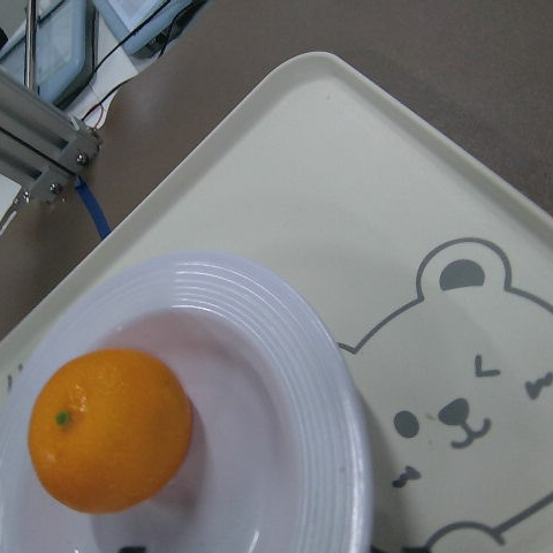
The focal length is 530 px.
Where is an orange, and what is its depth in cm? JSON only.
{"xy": [113, 466], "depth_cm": 21.7}
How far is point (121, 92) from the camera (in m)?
0.438
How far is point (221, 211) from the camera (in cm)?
31.4
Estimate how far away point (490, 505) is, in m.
0.179
